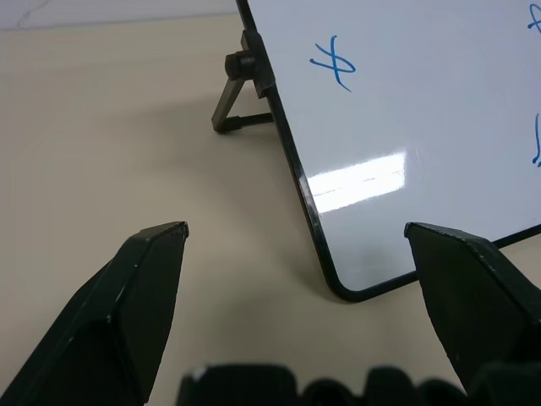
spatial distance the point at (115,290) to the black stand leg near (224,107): 17cm
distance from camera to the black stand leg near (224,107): 22cm
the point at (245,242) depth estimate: 18cm
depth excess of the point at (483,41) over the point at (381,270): 5cm
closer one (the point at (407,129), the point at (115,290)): The point at (115,290)
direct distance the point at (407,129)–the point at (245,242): 11cm
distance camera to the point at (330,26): 18cm
